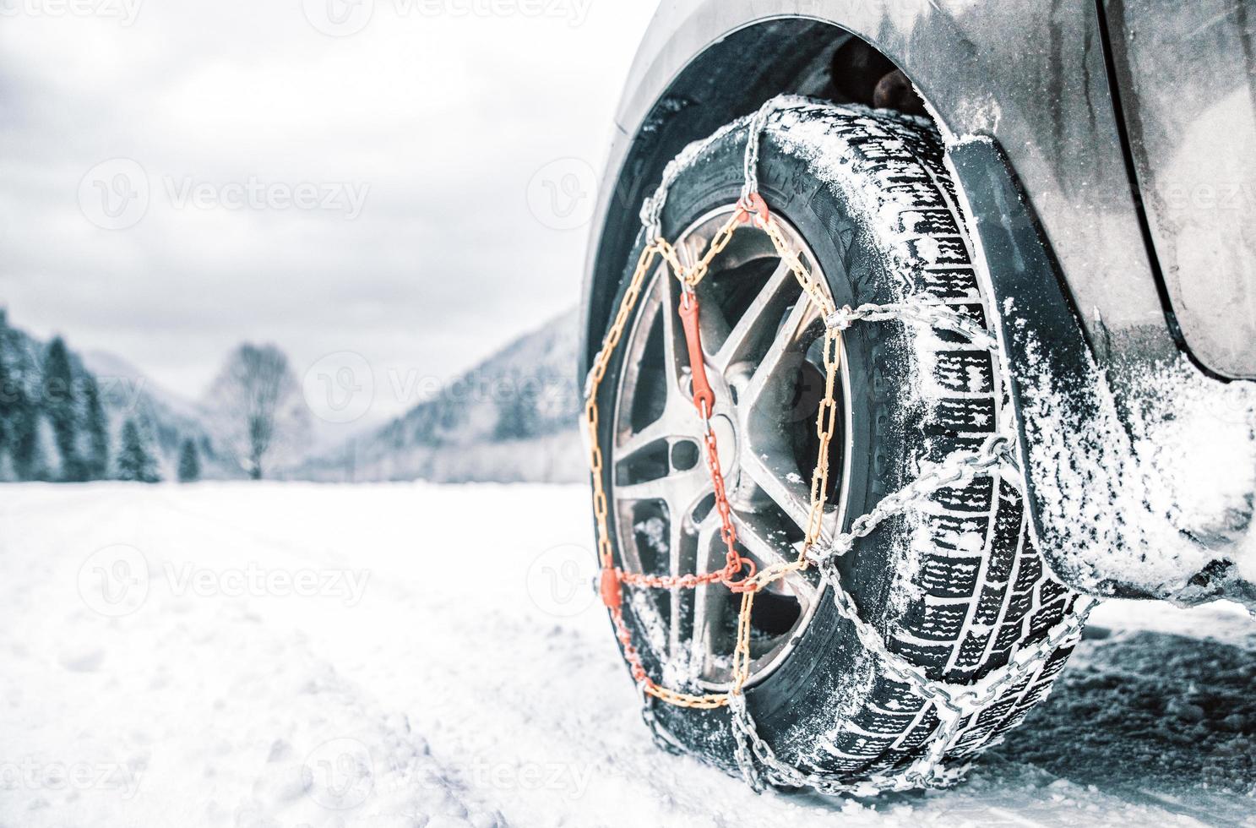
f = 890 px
How long is it, the snow chain, in inches?
Answer: 24.4 inches
